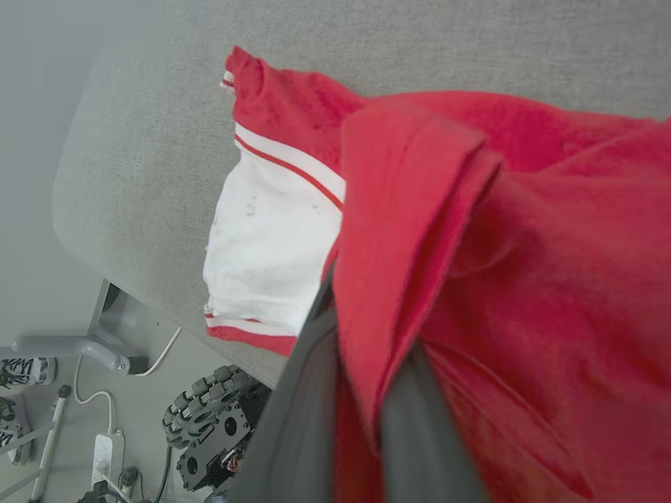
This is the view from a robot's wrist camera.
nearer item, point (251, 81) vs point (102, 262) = point (251, 81)
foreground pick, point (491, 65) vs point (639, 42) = point (639, 42)
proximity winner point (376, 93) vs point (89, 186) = point (376, 93)
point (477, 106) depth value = 15.5 cm
